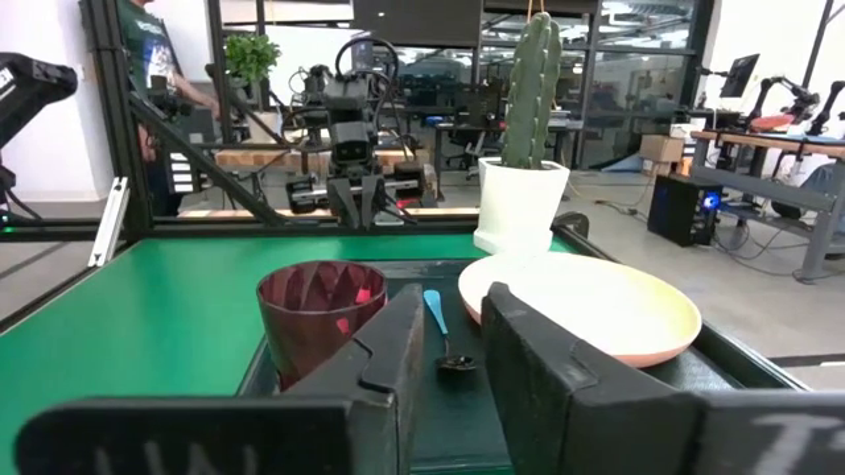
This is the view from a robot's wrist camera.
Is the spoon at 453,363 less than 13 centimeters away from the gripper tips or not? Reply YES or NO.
NO
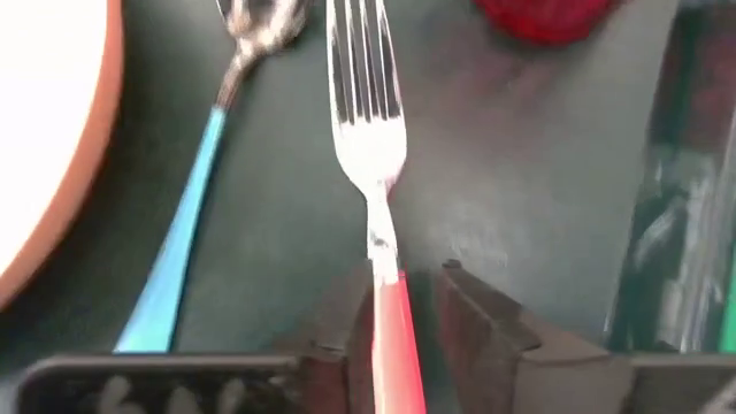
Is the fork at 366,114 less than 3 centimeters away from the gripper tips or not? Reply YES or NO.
NO
